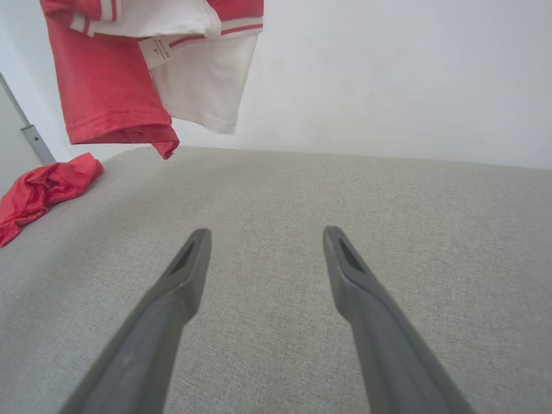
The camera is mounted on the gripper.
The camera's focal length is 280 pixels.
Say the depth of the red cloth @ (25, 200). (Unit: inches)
17.1 in
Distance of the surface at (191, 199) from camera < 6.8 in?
no
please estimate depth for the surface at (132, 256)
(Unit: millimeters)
322 mm
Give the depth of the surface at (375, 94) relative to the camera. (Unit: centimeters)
56.2 cm
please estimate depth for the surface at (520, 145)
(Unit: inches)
19.7 in
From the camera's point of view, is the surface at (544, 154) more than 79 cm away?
no
